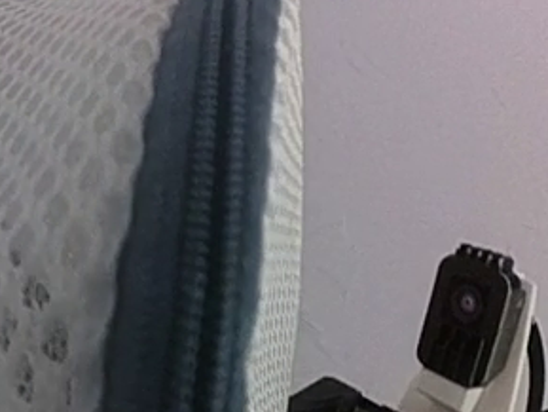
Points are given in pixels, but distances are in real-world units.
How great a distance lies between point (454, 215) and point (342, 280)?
15.2cm

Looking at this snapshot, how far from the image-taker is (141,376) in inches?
2.51

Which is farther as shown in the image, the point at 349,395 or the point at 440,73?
the point at 440,73

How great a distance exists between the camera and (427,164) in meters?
0.748

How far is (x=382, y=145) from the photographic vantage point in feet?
2.483

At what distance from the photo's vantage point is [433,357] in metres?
0.265

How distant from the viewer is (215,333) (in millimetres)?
66

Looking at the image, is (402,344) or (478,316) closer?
(478,316)

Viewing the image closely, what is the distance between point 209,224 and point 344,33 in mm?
740

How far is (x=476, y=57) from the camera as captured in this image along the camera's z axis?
29.37 inches

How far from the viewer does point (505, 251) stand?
72.9 centimetres

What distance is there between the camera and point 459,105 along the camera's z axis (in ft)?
2.448

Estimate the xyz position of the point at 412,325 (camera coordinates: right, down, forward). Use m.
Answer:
(0.163, 0.136, 0.739)

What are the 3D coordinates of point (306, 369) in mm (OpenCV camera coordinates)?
(40, 192, 754)

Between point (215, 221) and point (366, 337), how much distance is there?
704 millimetres

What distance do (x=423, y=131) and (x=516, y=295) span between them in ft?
1.708

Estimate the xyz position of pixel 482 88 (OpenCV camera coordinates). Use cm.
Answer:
(25.0, -14.2, 74.3)

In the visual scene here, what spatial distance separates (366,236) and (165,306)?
69.8 cm

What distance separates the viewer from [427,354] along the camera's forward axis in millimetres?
267

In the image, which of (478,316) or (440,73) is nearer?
(478,316)

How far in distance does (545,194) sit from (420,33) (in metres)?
0.239
